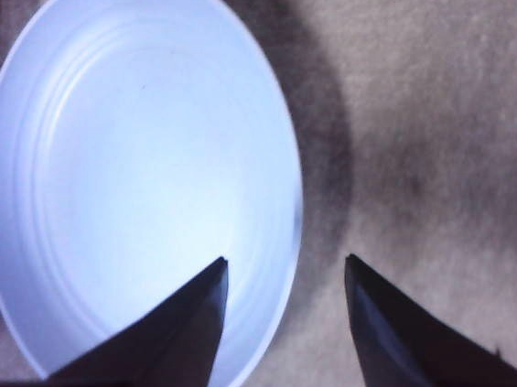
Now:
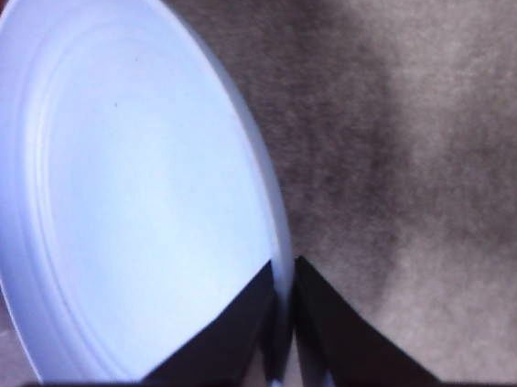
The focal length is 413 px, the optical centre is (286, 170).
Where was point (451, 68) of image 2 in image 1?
[393, 74]
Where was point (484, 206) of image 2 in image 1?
[424, 192]
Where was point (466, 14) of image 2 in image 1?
[403, 28]
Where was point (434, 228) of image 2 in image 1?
[383, 214]
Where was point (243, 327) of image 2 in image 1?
on the gripper
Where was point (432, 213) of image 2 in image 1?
[381, 201]
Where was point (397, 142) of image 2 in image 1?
[350, 139]
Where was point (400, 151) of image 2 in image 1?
[353, 147]
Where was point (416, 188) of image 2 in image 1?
[367, 179]
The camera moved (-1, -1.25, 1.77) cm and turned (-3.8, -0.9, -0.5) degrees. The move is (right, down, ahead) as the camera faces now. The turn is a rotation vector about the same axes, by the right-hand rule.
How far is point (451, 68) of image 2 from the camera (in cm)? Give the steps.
In image 1: (393, 74)
Lens distortion: small
Without the rotation = (393, 74) rotated by (3.8, 0.9, 0.5) degrees = (403, 45)
Disparity in x = 403 - 451 = -48 px
Pixels from centre = 403 - 286 = 117 px
Depth = (focal length · move right - pixels from centre · move ahead) / disparity = (413 · (-1) - 117 · 1.77) / (-48) = (-413 - 207.09) / (-48) = -620.09 / (-48) = 12.9 cm
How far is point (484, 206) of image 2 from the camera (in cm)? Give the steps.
In image 1: (424, 192)
Lens distortion: small
Without the rotation = (424, 192) rotated by (3.8, 0.9, 0.5) degrees = (431, 166)
Disparity in x = 431 - 484 = -53 px
Pixels from centre = 431 - 286 = 145 px
Depth = (focal length · move right - pixels from centre · move ahead) / disparity = (413 · (-1) - 145 · 1.77) / (-53) = (-413 - 256.65) / (-53) = -669.65 / (-53) = 12.6 cm
